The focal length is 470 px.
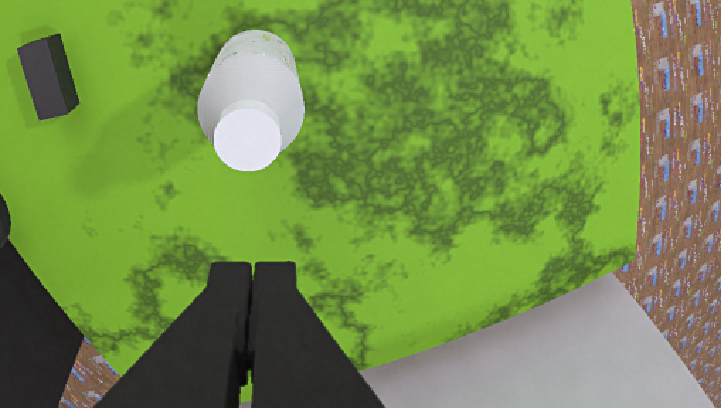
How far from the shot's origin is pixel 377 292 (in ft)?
1.43

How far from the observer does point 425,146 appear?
0.37m

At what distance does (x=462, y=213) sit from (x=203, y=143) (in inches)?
8.82

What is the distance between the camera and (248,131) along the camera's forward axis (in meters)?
0.20

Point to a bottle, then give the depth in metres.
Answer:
(251, 101), 0.202 metres

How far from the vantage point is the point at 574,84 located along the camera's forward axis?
0.36 metres

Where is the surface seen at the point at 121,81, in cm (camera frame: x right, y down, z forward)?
(-16.9, -8.8, 29.7)

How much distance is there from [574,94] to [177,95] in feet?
1.04

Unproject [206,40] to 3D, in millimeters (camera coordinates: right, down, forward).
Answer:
(-103, -112, 295)

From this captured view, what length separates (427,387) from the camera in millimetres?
534

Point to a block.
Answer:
(48, 77)

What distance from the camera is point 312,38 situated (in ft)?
1.01

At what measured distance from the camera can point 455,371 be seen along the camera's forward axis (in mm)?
540

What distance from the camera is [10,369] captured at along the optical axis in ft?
1.60

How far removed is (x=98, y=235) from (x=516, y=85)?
1.205ft
